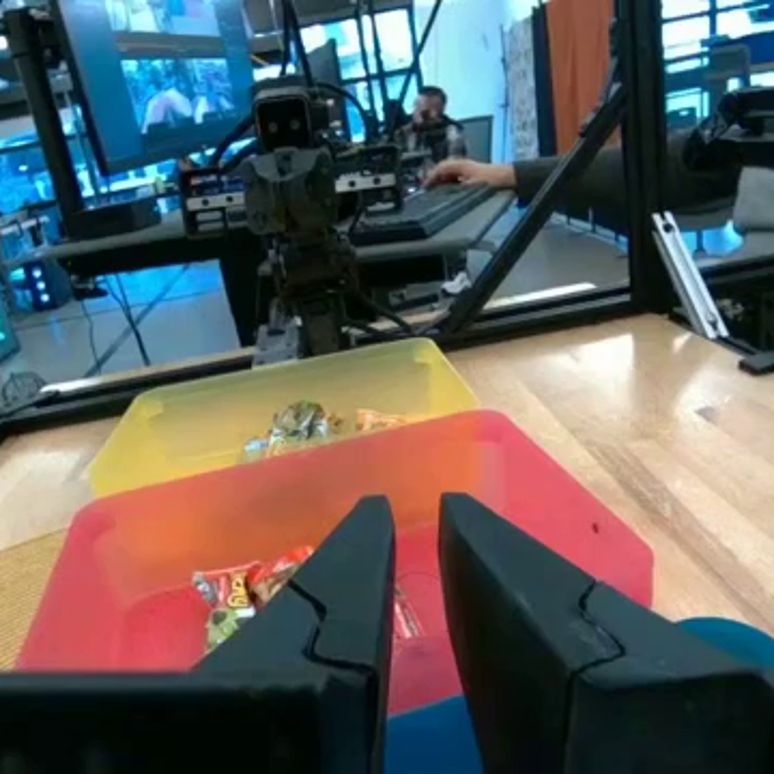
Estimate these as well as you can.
the move, not forward, that aims the claw at the red plastic tray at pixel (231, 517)? Give it in centimetres.
8.0 cm left; 16.1 cm down

How far does the arm still need to advance before the fingertips are even with the red plastic tray? Give it in centimetres.
about 27.8 cm

